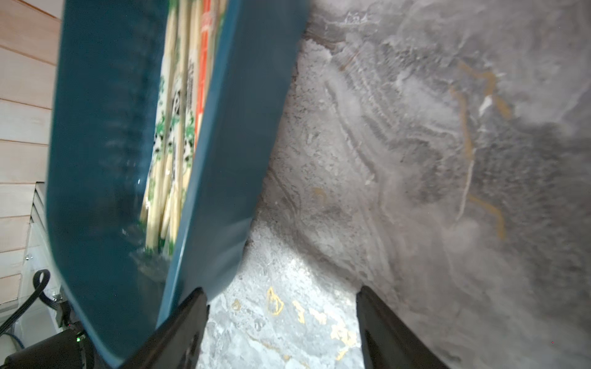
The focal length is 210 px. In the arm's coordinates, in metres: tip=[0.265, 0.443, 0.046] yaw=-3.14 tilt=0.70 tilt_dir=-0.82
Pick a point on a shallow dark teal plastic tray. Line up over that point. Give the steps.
Shallow dark teal plastic tray: at (111, 32)
Where the gripper would land: (311, 275)
Offset right in the image: about -0.139 m
Offset up in the image: about 0.153 m
Image right, in the arm's axes = (cos(yaw), sin(yaw)) = (cos(-3.14), sin(-3.14)) = (-1.000, -0.002)
Image up, in the arm's axes = (-sin(yaw), cos(yaw)) = (0.002, -1.000)
Move = offset right * image right + offset up * image up = -0.139 * (-1.000, -0.002) + 0.153 * (0.002, -1.000) = (0.139, -0.153) m
New position = tip + move = (0.265, 0.443) + (0.139, -0.153) = (0.404, 0.290) m
Distance to move = sqrt(0.139^2 + (-0.153)^2) = 0.207 m
Lined up before the move (within 0.02 m)? 0.207 >= 0.02, so no
